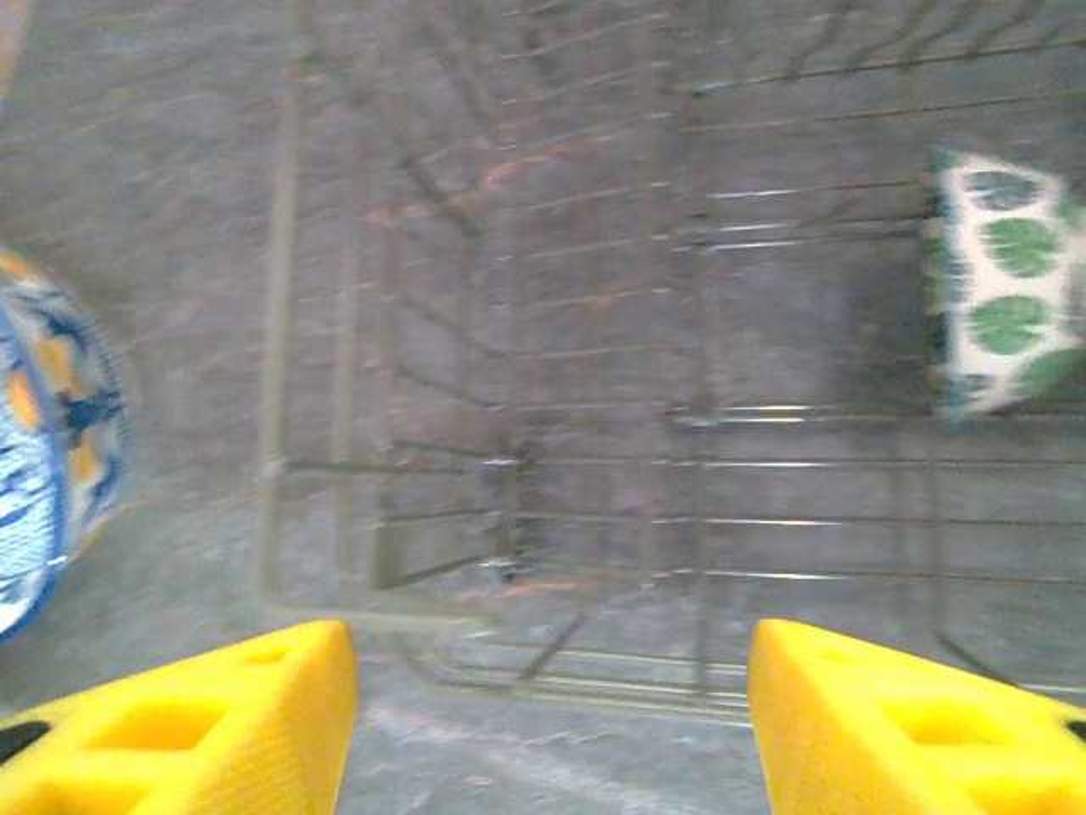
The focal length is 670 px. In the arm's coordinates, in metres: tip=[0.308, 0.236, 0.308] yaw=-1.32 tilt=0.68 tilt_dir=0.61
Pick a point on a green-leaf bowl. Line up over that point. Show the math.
Green-leaf bowl: pixel (1002, 281)
Where the gripper would land: (690, 552)
Error right in the image ~ 0.120 m
Error up in the image ~ 0.101 m
Image right, in the arm's axes = (cos(yaw), sin(yaw)) = (cos(-1.32), sin(-1.32)) = (0.248, -0.969)
Image up, in the arm's axes = (-sin(yaw), cos(yaw)) = (0.969, 0.248)
Move = error right * image right + error up * image up = 0.120 * (0.248, -0.969) + 0.101 * (0.969, 0.248) = (0.128, -0.091) m
New position = tip + move = (0.308, 0.236) + (0.128, -0.091) = (0.436, 0.145) m
Length of the move = sqrt(0.128**2 + (-0.091)**2) = 0.157 m
Lined up already (within 0.02 m)? 0.157 >= 0.02, so no
